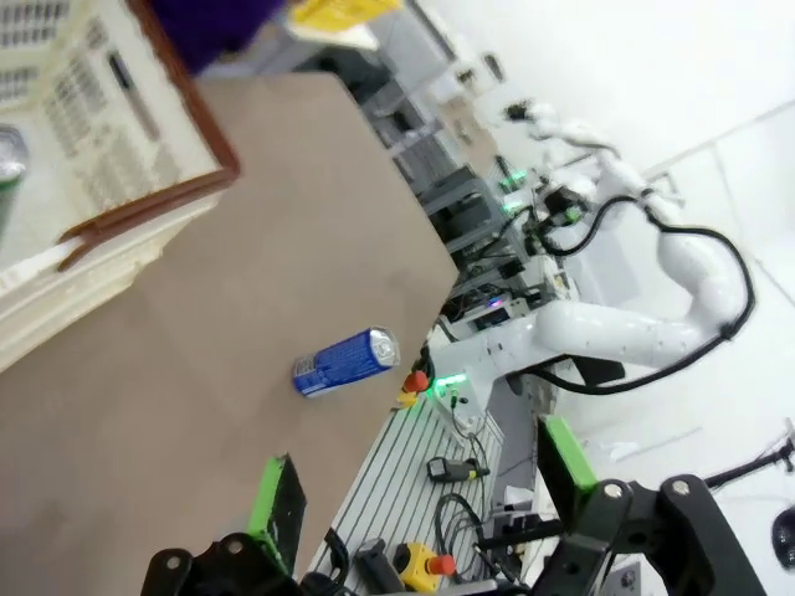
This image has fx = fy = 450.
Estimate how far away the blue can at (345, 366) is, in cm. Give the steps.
True size ≈ 4.7 cm
Opposite edges: (336, 343), (352, 382)
Apparent size = √((352 − 336)² + (382 − 343)²) = 42 px
Distance = focal length × true size ÷ apparent size = 450 × 4.7 ÷ 42 = 50.4 cm
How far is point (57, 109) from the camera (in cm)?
31.6
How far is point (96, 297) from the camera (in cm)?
30.9
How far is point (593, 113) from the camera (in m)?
3.751
